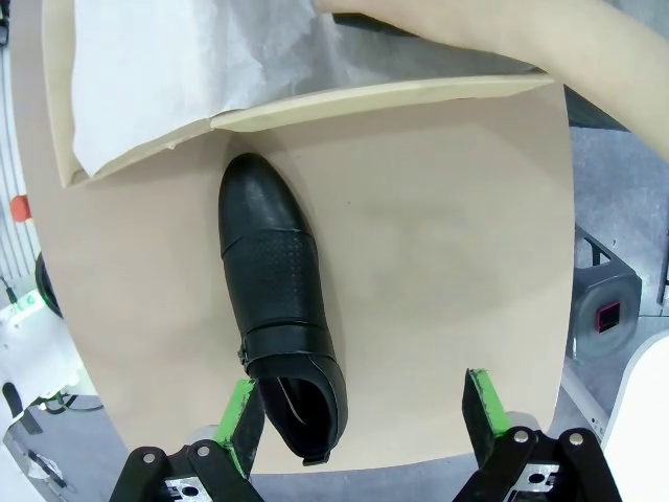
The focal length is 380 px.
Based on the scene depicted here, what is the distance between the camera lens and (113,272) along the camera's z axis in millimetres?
382

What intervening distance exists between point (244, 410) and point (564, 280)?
12.75 inches

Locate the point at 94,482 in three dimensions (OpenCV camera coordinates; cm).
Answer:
(-146.9, 140.7, 184.2)

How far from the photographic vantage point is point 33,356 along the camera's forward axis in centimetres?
44.9

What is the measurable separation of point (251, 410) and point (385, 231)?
0.231 meters

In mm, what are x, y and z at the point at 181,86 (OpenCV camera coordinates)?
(-75, -93, 177)

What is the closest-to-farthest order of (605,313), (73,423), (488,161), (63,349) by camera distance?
(488,161) < (63,349) < (605,313) < (73,423)

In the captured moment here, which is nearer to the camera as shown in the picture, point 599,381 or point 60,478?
point 599,381

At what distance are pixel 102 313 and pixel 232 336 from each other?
17.2 centimetres

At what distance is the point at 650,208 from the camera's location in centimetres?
104.5

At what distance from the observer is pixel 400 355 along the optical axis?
36.2 centimetres

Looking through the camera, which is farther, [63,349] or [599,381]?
[599,381]

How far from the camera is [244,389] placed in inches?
5.11

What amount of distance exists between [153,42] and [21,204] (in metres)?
0.364

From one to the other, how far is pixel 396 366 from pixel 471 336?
81 mm

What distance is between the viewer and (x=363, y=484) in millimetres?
1582

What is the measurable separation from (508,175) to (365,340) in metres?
0.202

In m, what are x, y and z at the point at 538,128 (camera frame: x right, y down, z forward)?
(0.184, -0.115, 0.275)

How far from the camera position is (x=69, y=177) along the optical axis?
29.1 centimetres

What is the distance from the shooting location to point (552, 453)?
8.1 cm

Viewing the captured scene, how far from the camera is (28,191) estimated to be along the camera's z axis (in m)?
0.364

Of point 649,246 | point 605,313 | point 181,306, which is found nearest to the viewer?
point 181,306

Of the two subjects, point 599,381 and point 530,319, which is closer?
point 530,319
